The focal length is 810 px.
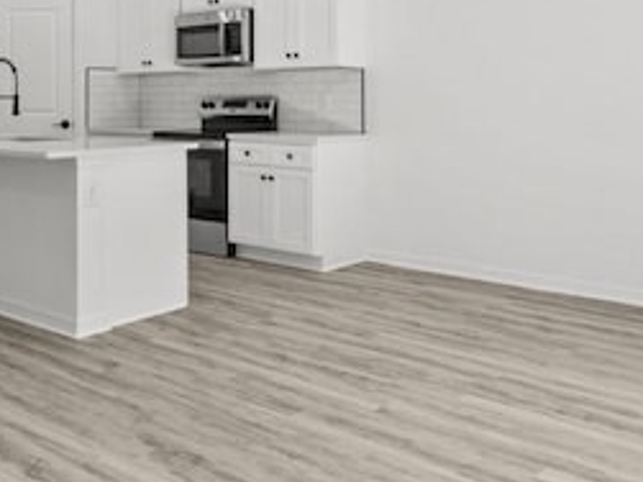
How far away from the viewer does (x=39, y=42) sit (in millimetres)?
6540

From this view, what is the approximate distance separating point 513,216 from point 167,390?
2856mm

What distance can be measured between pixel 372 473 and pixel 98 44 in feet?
16.9

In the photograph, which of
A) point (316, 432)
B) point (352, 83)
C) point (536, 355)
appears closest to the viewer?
point (316, 432)

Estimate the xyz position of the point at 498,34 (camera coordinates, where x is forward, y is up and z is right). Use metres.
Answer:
(5.28, 1.34, 1.12)

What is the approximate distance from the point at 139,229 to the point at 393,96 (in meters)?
2.35

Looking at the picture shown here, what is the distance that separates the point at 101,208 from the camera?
156 inches

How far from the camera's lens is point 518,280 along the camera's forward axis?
17.7ft

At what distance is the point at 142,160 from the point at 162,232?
17.2 inches

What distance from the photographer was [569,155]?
5.13 m

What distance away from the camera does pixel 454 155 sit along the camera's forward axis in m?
5.56

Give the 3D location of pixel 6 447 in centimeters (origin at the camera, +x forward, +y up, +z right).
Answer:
(271, -69, -106)

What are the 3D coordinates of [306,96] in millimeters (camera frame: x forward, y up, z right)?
(6186, 1121, -126)

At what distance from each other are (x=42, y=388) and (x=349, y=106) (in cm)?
342

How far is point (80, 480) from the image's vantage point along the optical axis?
8.28 ft

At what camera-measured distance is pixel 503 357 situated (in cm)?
393

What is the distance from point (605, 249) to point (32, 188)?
331cm

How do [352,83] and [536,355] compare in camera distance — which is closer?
[536,355]

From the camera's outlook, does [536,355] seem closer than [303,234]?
Yes

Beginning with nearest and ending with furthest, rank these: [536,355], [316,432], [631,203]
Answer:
[316,432]
[536,355]
[631,203]

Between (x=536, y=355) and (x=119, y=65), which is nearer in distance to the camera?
(x=536, y=355)

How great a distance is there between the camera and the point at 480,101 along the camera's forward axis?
5.41 meters

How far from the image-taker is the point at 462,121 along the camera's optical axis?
217 inches
